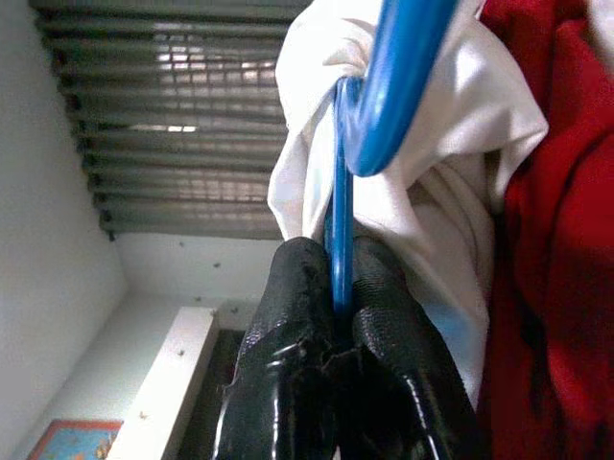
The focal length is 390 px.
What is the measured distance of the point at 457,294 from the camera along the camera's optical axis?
0.095 m

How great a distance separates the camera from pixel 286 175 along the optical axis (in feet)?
0.384

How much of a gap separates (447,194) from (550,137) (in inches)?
1.51

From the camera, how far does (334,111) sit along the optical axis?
0.304ft

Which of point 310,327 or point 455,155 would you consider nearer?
point 310,327

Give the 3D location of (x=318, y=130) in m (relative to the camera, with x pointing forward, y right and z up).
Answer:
(0.101, 0.003, 0.025)

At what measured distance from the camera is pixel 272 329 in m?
0.061

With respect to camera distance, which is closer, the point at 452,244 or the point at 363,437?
the point at 363,437

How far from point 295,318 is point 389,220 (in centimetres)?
4.0

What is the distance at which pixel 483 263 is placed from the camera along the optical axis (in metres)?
0.122

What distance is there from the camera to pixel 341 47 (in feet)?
0.341

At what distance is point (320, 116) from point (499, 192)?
61 mm

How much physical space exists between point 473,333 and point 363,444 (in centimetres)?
4.8

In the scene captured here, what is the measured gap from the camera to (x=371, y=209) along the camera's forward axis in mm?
89

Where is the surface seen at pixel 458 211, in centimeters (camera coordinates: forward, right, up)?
(11.1, 4.4, 0.4)

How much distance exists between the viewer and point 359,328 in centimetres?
6.5

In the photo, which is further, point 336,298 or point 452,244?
point 452,244

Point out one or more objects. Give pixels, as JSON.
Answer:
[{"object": "thin blue plastic hanger", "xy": [384, 106]}]
